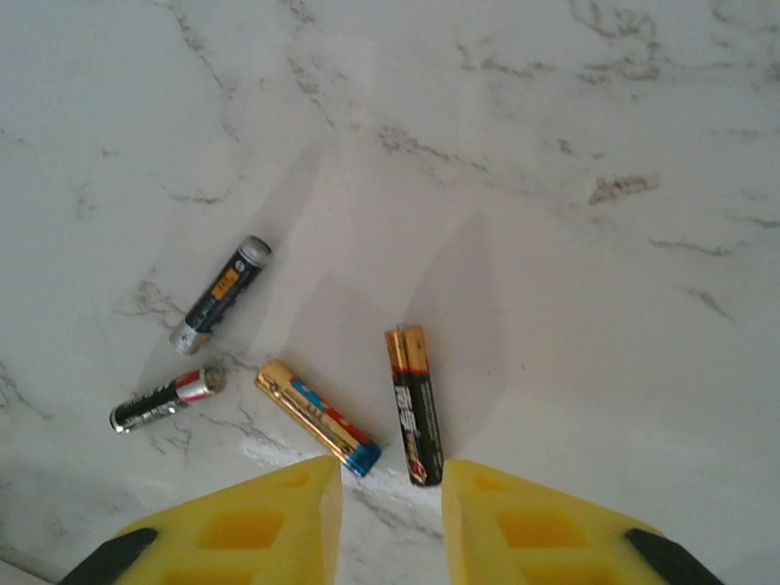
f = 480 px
### Looking at a see-through print of this image from the printed side, is the dark battery located at [250, 258] to the right or left of the coppery battery located at [407, 352]?
left

### Suppose the dark battery located at [250, 258] stays put and the coppery battery located at [407, 352] is blown away from it. Would the coppery battery located at [407, 352] drift to the right in the photo?
yes

### Measuring distance in pixels from the image's bottom edge, which of the dark battery located at [250, 258] or the coppery battery located at [407, 352] is closer?
the coppery battery

